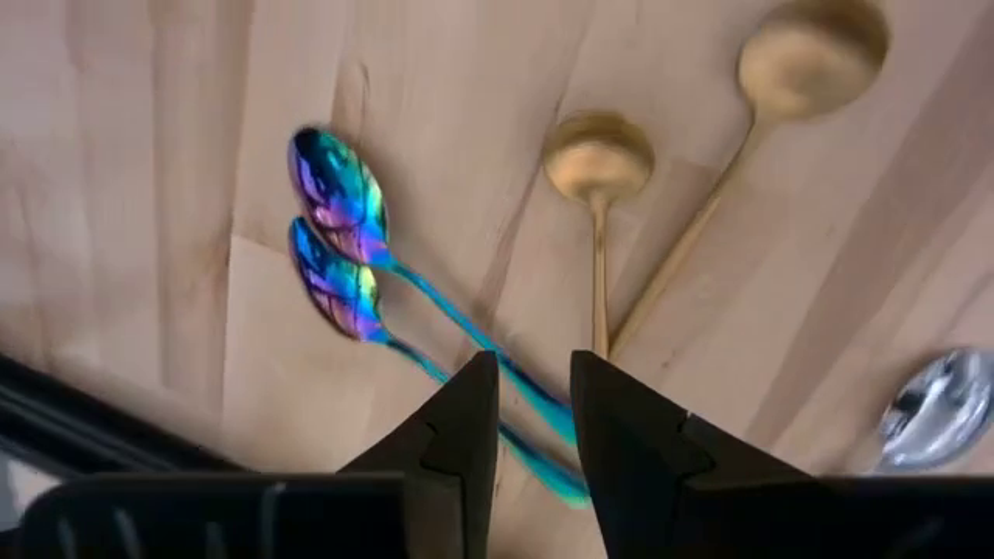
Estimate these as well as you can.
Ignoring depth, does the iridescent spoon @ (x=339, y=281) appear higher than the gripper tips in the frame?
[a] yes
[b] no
[a]
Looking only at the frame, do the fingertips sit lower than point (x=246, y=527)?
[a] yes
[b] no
[b]
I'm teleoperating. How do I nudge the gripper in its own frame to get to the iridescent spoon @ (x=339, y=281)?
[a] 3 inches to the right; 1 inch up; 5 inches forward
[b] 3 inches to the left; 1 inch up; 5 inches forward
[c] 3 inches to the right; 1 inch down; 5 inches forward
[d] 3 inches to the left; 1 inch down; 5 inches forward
[d]
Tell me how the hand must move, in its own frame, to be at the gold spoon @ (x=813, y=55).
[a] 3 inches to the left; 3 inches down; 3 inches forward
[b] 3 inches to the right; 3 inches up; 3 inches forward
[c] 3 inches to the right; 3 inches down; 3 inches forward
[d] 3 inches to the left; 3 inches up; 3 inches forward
[b]
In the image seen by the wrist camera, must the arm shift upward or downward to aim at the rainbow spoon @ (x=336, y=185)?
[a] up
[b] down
[a]
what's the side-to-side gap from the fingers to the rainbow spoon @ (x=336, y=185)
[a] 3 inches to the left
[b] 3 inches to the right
[a]
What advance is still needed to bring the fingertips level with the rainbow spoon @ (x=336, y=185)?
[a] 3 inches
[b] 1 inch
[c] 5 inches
[c]
